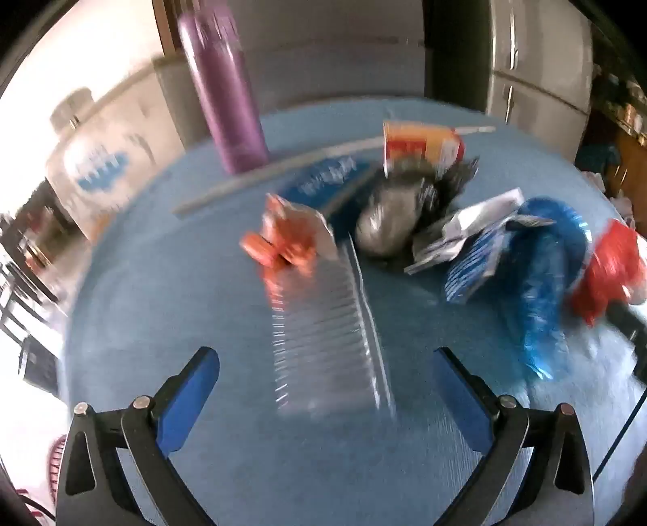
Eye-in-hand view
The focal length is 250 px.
Prompt: depth of the spot at pixel (117, 197)
(Unit: cm) Use a full sentence.
Response: From the viewpoint of this photo, the spot at pixel (117, 197) is 83.5 cm away.

Prompt: How far apart, point to point, are the spot at pixel (171, 128) and the spot at pixel (392, 342)? (Unit: cm) Use a full sentence.
Response: Going straight from the spot at pixel (171, 128) to the spot at pixel (392, 342) covers 95.1 cm.

Prompt: Check which of the spot at pixel (164, 386) and the spot at pixel (523, 388) is farther from the camera. Use a full sentence.
Response: From the camera's viewpoint, the farther of the spot at pixel (164, 386) and the spot at pixel (523, 388) is the spot at pixel (523, 388).

Prompt: Depth check: which is nearer the camera, the spot at pixel (171, 128) or the spot at pixel (193, 250)? Use a full sentence.
Response: In the depth comparison of the spot at pixel (171, 128) and the spot at pixel (193, 250), the closer one is the spot at pixel (193, 250).

Prompt: Please compute the straight-line distance between the spot at pixel (117, 197) and the spot at pixel (505, 370). (Unit: cm) Use a full sentence.
Response: The estimated distance from the spot at pixel (505, 370) to the spot at pixel (117, 197) is 138.3 cm.

Prompt: If I'm looking through this camera, how far away is the spot at pixel (392, 342)? (Unit: cm) Use a full sentence.
Response: The distance from the camera to the spot at pixel (392, 342) is 13.6 cm.

